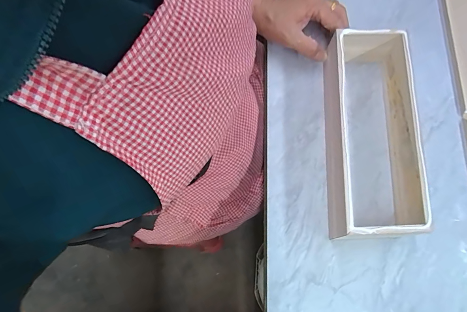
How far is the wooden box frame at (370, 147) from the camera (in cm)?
37.8
